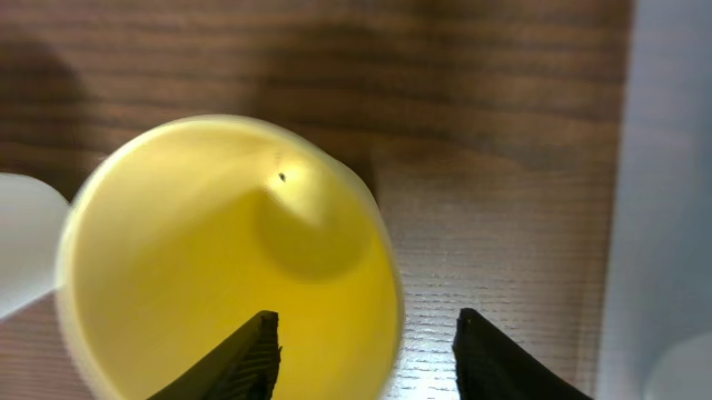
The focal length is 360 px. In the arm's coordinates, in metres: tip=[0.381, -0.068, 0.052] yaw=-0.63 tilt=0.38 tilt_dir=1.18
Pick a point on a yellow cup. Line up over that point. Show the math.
Yellow cup: at (248, 231)
Going straight down, the gripper lands at: (368, 268)
Gap right in the picture ~ -0.048 m
Gap up in the picture ~ 0.015 m
Picture right, in the arm's axes = (cos(yaw), sin(yaw)) = (cos(-0.63), sin(-0.63)) = (0.808, -0.589)
Picture up, in the arm's axes = (-sin(yaw), cos(yaw)) = (0.589, 0.808)
Move = gap right * picture right + gap up * picture up = -0.048 * (0.808, -0.589) + 0.015 * (0.589, 0.808) = (-0.030, 0.040) m
Goal = tip + move = (0.381, -0.068) + (-0.030, 0.040) = (0.351, -0.028) m
Distance to move = sqrt((-0.030)**2 + 0.040**2) = 0.050 m
Lined up before moving (within 0.02 m)? 0.050 >= 0.02, so no
